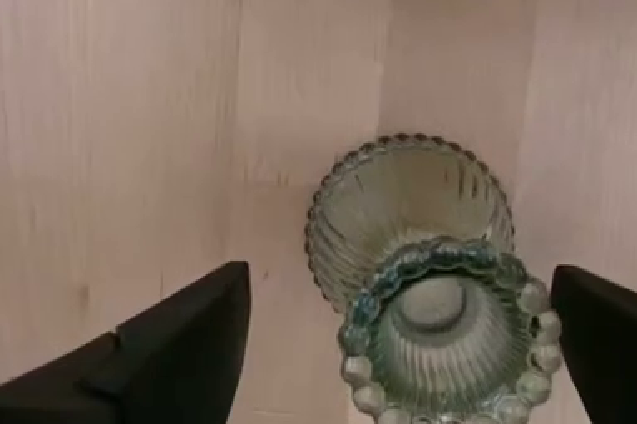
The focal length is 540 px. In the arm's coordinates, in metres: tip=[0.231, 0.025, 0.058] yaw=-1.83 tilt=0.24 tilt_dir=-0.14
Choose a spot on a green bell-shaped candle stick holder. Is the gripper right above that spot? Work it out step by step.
Green bell-shaped candle stick holder: pixel (431, 291)
Spot straight below the gripper: (410, 291)
Gap right in the picture: about 0.004 m
Gap up in the picture: about 0.002 m
Picture right, in the arm's axes = (cos(yaw), sin(yaw)) = (cos(-1.83), sin(-1.83)) = (-0.256, -0.967)
Picture up, in the arm's axes = (-sin(yaw), cos(yaw)) = (0.967, -0.256)
Move = gap right * picture right + gap up * picture up = 0.004 * (-0.256, -0.967) + 0.002 * (0.967, -0.256) = (0.001, -0.004) m
New position = tip + move = (0.231, 0.025) + (0.001, -0.004) = (0.232, 0.021) m
Length of the move = sqrt(0.001^2 + (-0.004)^2) = 0.004 m
Lined up (within 0.02 m)? 0.004 < 0.02, so yes
